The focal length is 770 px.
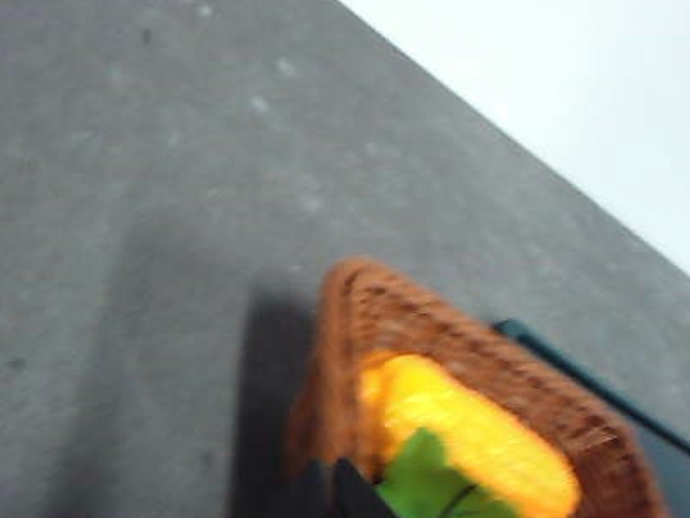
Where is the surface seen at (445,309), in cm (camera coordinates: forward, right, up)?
(33.6, 4.4, -2.2)

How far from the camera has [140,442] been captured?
0.267 metres

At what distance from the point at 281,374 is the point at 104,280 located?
86 mm

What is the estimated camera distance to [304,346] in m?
0.363

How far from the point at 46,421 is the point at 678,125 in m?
0.766

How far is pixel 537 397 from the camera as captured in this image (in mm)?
364

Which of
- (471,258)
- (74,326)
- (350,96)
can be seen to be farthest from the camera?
(350,96)

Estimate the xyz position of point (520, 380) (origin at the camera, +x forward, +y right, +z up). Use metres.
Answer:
(0.357, 0.081, -0.057)

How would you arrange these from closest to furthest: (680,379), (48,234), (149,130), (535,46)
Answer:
(48,234) → (149,130) → (680,379) → (535,46)

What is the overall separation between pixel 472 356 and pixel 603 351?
0.315 meters

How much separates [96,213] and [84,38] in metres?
0.128

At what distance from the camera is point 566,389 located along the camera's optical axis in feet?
1.202

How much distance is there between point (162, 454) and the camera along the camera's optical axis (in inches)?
10.64

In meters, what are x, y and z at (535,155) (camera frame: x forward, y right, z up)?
(0.861, 0.210, 0.113)

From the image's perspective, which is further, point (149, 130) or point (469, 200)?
point (469, 200)

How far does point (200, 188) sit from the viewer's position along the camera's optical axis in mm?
391

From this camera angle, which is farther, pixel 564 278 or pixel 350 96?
pixel 564 278

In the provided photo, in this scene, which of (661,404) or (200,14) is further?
(661,404)

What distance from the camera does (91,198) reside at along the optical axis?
332 millimetres

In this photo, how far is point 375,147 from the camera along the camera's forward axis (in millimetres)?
575

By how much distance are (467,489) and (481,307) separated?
277 mm

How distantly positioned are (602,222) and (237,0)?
492 mm

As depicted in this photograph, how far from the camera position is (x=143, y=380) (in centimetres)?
28.6
